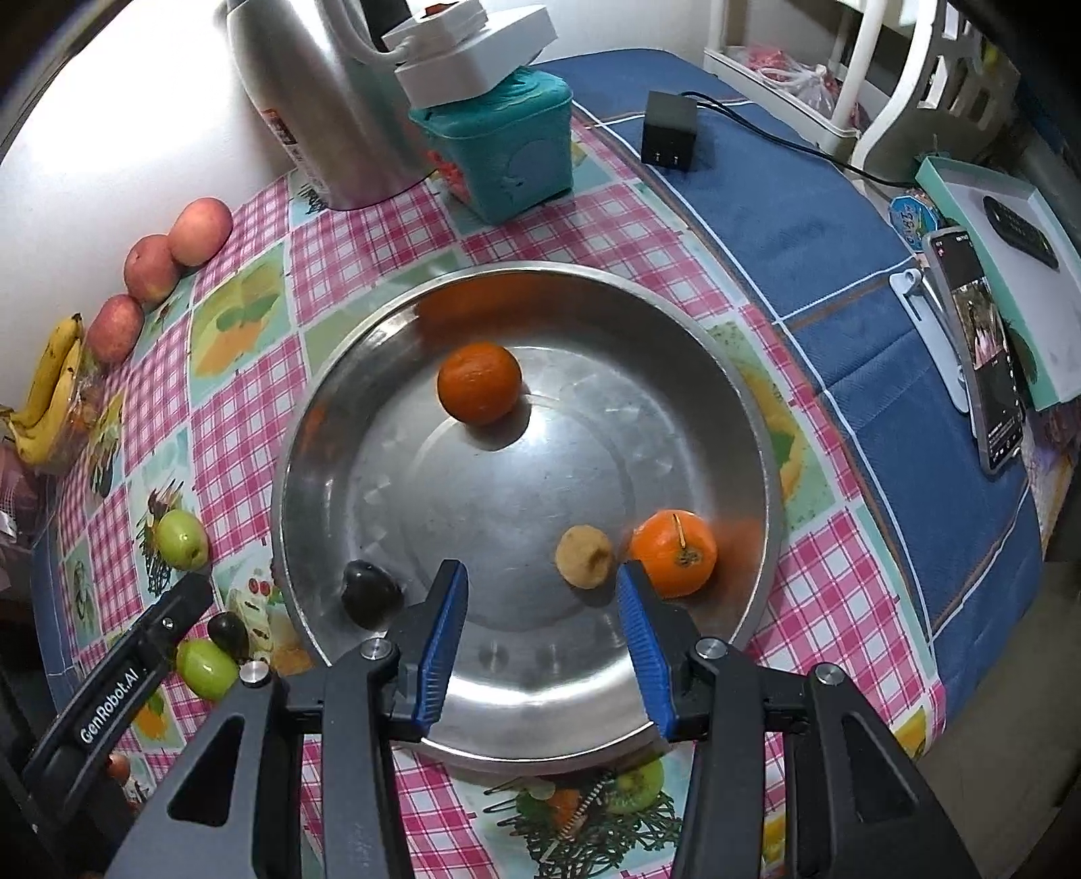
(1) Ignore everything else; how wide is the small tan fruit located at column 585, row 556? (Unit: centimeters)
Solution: I'd put it at 2.8 cm.
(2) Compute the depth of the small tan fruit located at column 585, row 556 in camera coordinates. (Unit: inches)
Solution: 6.6 in.
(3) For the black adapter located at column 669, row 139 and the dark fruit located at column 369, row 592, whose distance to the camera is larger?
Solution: The black adapter is farther.
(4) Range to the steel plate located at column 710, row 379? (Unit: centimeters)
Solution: The camera is 17.3 cm from the steel plate located at column 710, row 379.
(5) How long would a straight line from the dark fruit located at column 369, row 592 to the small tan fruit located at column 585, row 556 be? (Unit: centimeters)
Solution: That's roughly 10.2 cm.
